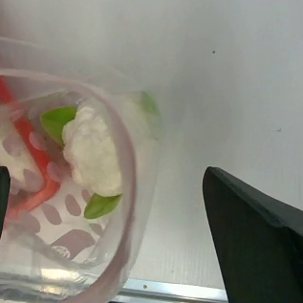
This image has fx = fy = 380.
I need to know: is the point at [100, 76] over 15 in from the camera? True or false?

true

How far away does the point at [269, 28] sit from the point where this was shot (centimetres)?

Looks like 45.6 cm.

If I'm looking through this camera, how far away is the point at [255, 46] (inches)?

It's 18.0 in away.

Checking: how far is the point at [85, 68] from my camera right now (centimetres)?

47.5 cm, roughly.

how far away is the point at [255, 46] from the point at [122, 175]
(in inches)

My estimate is 8.8 in.

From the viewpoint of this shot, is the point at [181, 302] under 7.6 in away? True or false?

false

